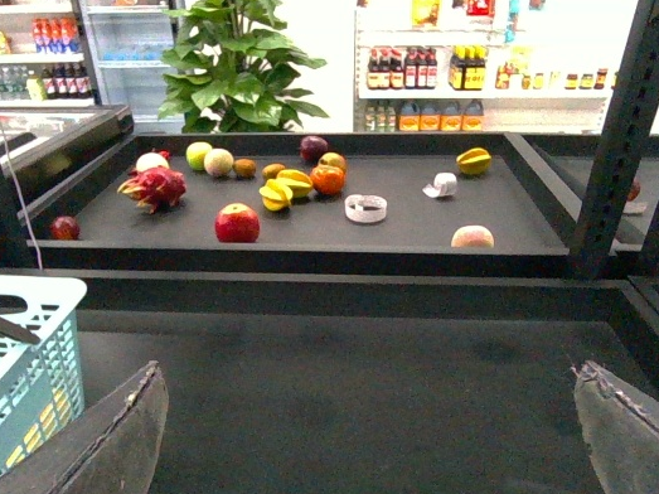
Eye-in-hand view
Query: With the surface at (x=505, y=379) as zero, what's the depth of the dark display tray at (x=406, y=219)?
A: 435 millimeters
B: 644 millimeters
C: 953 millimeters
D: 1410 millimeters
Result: A
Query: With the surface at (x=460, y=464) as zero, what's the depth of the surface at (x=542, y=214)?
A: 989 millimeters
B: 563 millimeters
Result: B
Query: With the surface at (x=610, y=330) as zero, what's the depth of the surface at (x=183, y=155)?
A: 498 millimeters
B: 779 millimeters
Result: B
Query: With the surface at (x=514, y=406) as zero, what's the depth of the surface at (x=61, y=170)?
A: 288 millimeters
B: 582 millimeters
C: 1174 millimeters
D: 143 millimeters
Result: B
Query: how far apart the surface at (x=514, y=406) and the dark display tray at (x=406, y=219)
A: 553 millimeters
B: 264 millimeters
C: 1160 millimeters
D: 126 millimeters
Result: A
